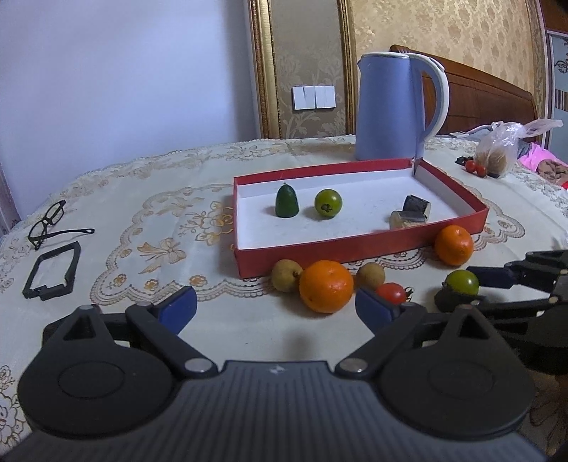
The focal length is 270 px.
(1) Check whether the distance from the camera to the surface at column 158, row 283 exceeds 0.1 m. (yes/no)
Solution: yes
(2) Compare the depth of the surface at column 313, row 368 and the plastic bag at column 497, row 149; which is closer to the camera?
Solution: surface at column 313, row 368
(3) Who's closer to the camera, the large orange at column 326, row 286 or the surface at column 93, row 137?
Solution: large orange at column 326, row 286
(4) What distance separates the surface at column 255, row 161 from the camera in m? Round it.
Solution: 0.55
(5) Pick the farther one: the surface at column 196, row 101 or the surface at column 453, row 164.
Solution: surface at column 196, row 101
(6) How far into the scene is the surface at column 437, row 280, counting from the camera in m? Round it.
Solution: 0.22
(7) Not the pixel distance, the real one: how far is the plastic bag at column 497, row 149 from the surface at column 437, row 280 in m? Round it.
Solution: 0.40
